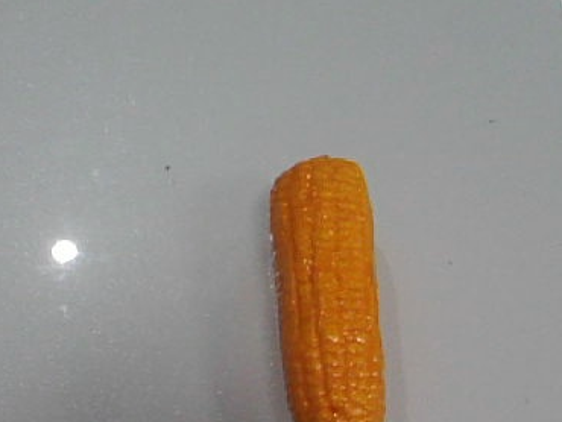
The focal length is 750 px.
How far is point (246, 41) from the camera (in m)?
0.402
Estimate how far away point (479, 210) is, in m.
0.352
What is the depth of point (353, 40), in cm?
40.0
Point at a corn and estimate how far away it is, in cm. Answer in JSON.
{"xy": [319, 199], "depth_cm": 30.6}
